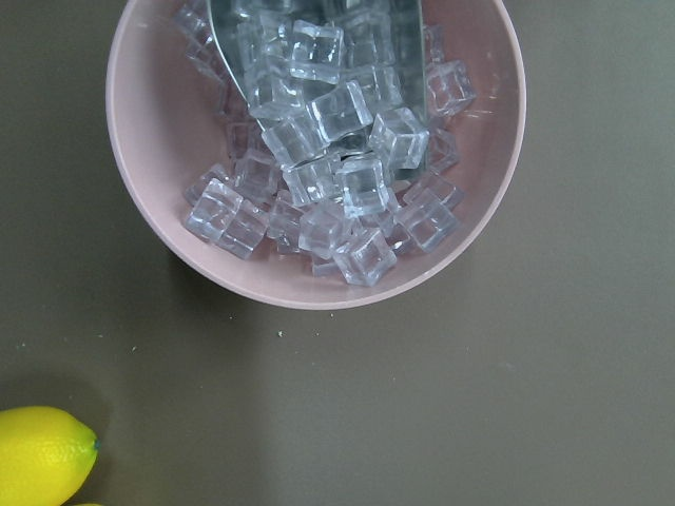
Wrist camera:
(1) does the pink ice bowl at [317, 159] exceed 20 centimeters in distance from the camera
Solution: Yes.
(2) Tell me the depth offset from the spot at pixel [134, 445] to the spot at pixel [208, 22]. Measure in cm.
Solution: -10.2 centimeters.
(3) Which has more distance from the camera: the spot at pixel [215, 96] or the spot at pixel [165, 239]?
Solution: The spot at pixel [215, 96].
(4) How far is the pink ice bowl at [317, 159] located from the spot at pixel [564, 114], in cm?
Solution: 19.3 centimeters.
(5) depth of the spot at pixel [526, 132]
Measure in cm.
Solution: 33.6 centimeters.
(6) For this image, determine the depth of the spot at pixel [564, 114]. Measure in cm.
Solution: 33.6 centimeters.
